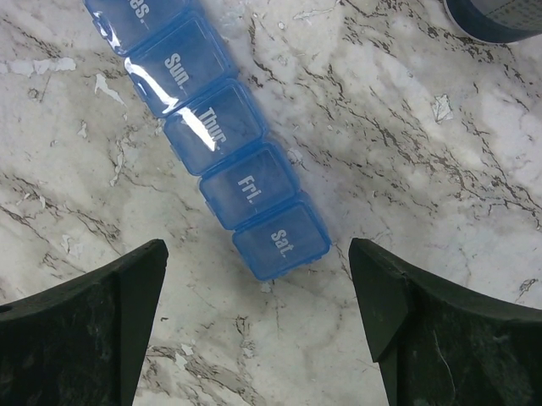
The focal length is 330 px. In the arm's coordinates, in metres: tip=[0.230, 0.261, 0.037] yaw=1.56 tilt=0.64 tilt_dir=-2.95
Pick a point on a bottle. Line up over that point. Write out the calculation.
Bottle: pixel (497, 21)
Where the gripper would land: (257, 244)
Gap right in the image ≈ 0.083 m
Gap up in the image ≈ 0.087 m
Image right, in the arm's axes = (cos(yaw), sin(yaw)) = (cos(1.56), sin(1.56)) = (0.011, 1.000)
Image up, in the arm's axes = (-sin(yaw), cos(yaw)) = (-1.000, 0.011)
Move = gap right · image right + gap up · image up = 0.083 · (0.011, 1.000) + 0.087 · (-1.000, 0.011) = (-0.086, 0.084) m
New position = tip + move = (0.230, 0.261) + (-0.086, 0.084) = (0.144, 0.345) m
Distance to move = √((-0.086)² + 0.084²) = 0.120 m
Lined up to begin with (within 0.02 m)? 0.120 ≥ 0.02, so no
